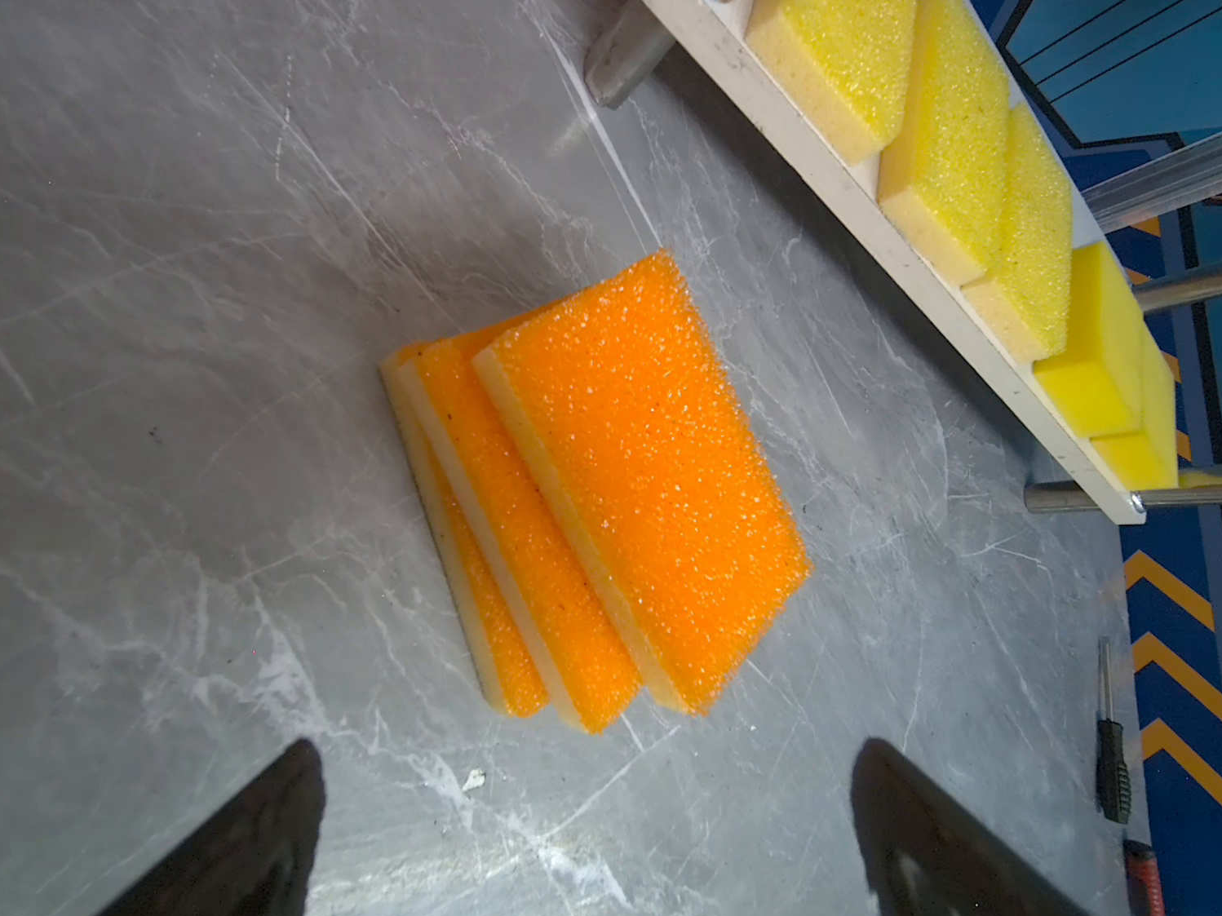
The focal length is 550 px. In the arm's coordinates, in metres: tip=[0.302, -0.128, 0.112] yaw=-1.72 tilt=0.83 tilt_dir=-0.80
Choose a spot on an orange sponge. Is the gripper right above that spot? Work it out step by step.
Orange sponge: at (509, 679)
Going straight down, the gripper lands at: (411, 676)
Offset right in the picture ≈ 0.025 m
Offset up in the picture ≈ 0.000 m
Picture right, in the arm's axes = (cos(yaw), sin(yaw)) = (cos(-1.72), sin(-1.72)) = (-0.149, -0.989)
Picture up, in the arm's axes = (-sin(yaw), cos(yaw)) = (0.989, -0.149)
Move = offset right * picture right + offset up * picture up = 0.025 * (-0.149, -0.989) + 0.000 * (0.989, -0.149) = (-0.004, -0.025) m
Goal = tip + move = (0.302, -0.128) + (-0.004, -0.025) = (0.298, -0.153) m
Length of the move = sqrt((-0.004)^2 + (-0.025)^2) = 0.025 m
Lined up (within 0.02 m)? 0.025 >= 0.02, so no
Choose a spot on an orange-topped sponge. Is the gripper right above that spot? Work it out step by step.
Orange-topped sponge: at (607, 382)
Going straight down, the gripper lands at: (411, 676)
Offset right in the picture ≈ 0.032 m
Offset up in the picture ≈ 0.080 m
Picture right, in the arm's axes = (cos(yaw), sin(yaw)) = (cos(-1.72), sin(-1.72)) = (-0.149, -0.989)
Picture up, in the arm's axes = (-sin(yaw), cos(yaw)) = (0.989, -0.149)
Move = offset right * picture right + offset up * picture up = 0.032 * (-0.149, -0.989) + 0.080 * (0.989, -0.149) = (0.074, -0.044) m
Goal = tip + move = (0.302, -0.128) + (0.074, -0.044) = (0.376, -0.172) m
Length of the move = sqrt(0.074^2 + (-0.044)^2) = 0.086 m
Lined up (within 0.02 m)? 0.086 >= 0.02, so no
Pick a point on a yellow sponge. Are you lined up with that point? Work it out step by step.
Yellow sponge: at (830, 33)
Going straight down, the gripper lands at: (411, 676)
Offset right in the picture ≈ 0.114 m
Offset up in the picture ≈ 0.210 m
Picture right, in the arm's axes = (cos(yaw), sin(yaw)) = (cos(-1.72), sin(-1.72)) = (-0.149, -0.989)
Picture up, in the arm's axes = (-sin(yaw), cos(yaw)) = (0.989, -0.149)
Move = offset right * picture right + offset up * picture up = 0.114 * (-0.149, -0.989) + 0.210 * (0.989, -0.149) = (0.191, -0.144) m
Goal = tip + move = (0.302, -0.128) + (0.191, -0.144) = (0.493, -0.272) m
Length of the move = sqrt(0.191^2 + (-0.144)^2) = 0.239 m
Lined up (within 0.02 m)? 0.239 >= 0.02, so no
